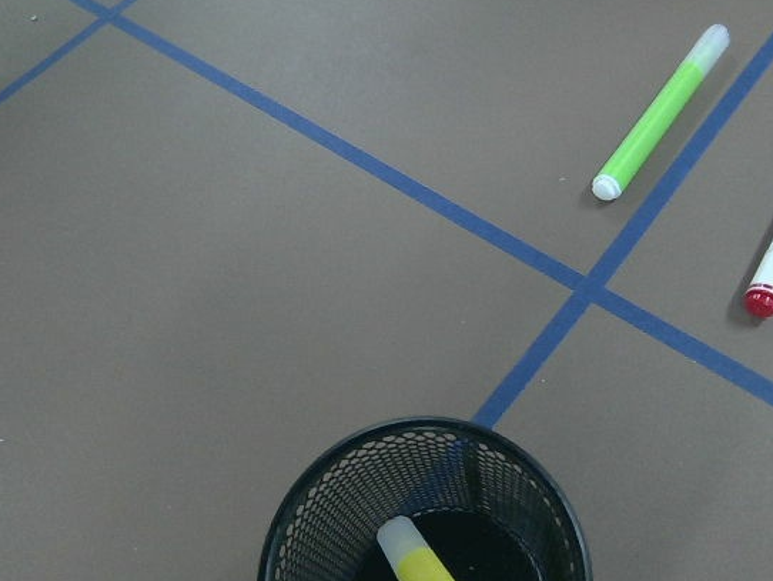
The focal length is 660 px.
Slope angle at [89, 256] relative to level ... 0 degrees
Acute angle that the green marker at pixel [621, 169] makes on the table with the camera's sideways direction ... 52 degrees
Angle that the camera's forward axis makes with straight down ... 32 degrees
